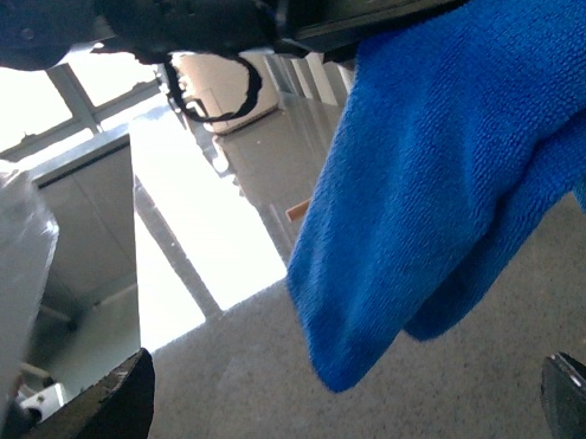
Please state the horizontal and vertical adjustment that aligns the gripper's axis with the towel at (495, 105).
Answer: right 5.8 cm, up 3.6 cm
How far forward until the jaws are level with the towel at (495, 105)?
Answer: 8.8 cm
